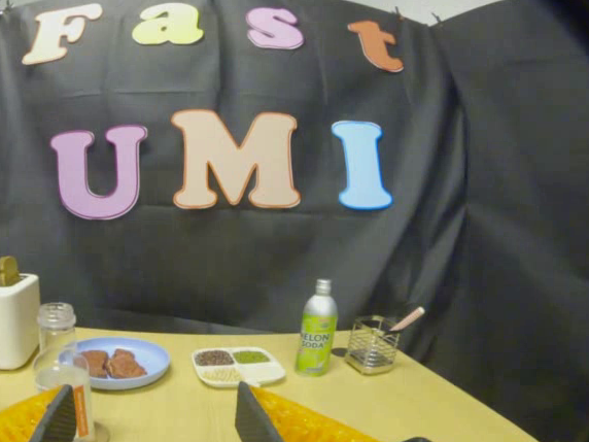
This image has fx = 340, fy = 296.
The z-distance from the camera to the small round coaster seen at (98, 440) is 11 inches.
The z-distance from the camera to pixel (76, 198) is 34 inches.
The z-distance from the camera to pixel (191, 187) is 36 inches.
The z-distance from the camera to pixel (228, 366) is 22 inches.
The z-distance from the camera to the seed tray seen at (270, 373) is 22 inches.
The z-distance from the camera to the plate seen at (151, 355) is 22 inches.
